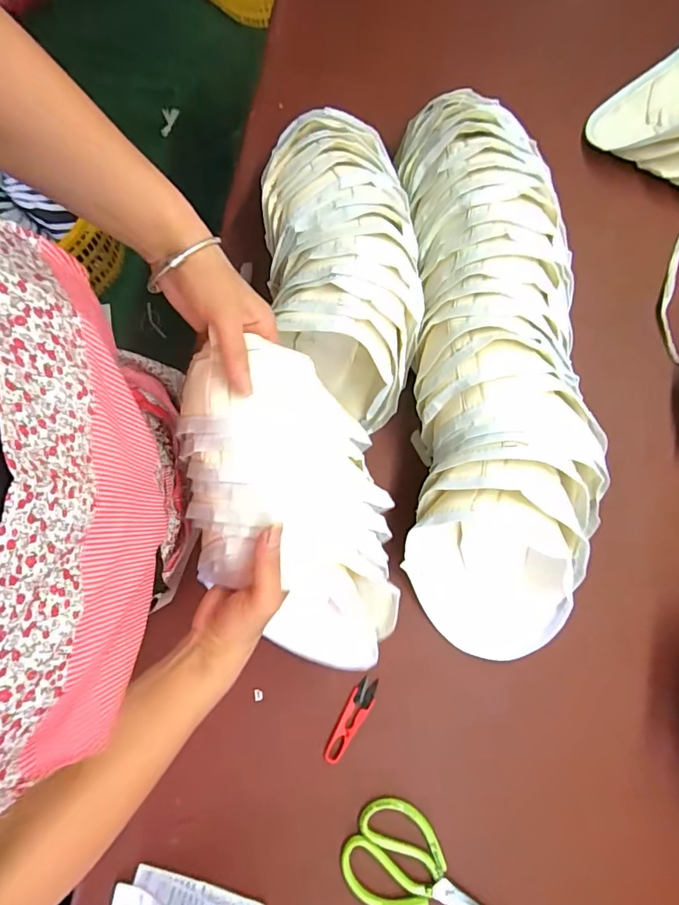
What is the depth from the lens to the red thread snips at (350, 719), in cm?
58.4
